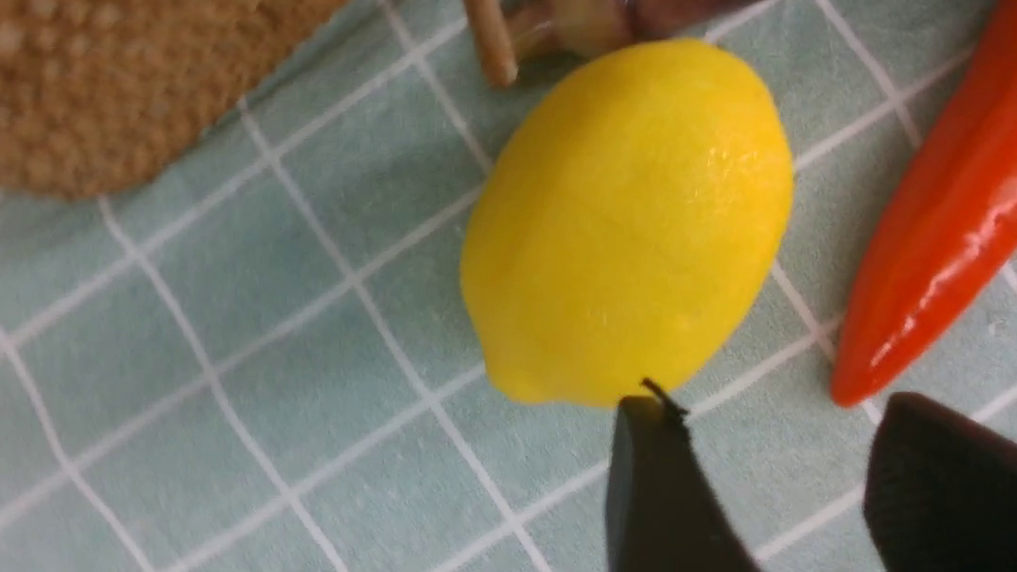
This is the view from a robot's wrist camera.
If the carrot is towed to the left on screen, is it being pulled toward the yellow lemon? yes
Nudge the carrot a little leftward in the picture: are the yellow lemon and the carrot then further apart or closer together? closer together
